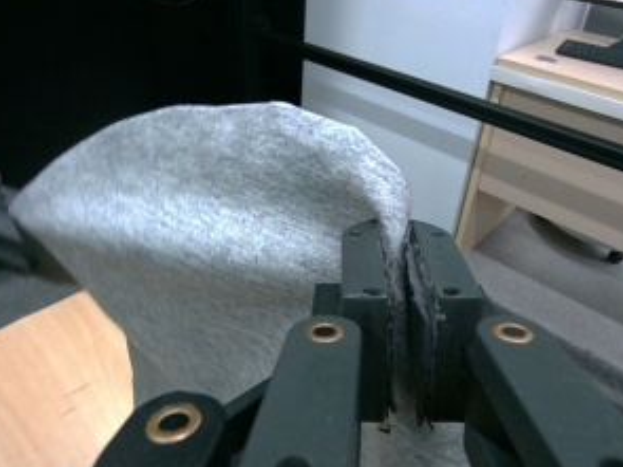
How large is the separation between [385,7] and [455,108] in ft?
1.802

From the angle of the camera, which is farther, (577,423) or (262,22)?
(262,22)

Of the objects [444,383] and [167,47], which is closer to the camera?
[444,383]

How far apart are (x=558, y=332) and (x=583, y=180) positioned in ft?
1.573

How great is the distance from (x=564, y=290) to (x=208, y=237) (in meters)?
1.643

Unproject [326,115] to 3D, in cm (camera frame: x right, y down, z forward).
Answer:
(5.9, -44.8, 173.5)

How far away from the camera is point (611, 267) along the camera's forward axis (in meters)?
1.593

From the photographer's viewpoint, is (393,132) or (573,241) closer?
(393,132)

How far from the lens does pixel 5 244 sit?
0.577 feet

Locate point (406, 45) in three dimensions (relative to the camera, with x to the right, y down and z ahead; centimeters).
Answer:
(29.2, -57.5, 137.4)

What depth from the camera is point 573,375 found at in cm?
5.7

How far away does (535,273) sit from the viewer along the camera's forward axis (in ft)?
5.135

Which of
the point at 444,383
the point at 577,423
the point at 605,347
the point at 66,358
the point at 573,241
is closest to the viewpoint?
the point at 577,423

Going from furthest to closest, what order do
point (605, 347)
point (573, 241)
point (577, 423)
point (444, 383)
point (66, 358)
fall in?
point (573, 241), point (605, 347), point (66, 358), point (444, 383), point (577, 423)

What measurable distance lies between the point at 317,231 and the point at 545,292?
1.584m

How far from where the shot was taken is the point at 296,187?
0.429ft

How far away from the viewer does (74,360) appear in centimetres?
56.1

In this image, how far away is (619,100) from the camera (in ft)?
3.357

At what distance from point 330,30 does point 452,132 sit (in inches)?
21.99

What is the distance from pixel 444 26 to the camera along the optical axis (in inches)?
49.69

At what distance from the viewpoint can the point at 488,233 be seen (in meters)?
1.756

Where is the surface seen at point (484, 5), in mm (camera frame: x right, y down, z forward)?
(456, -602, 1162)

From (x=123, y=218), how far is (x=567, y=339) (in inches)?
58.15
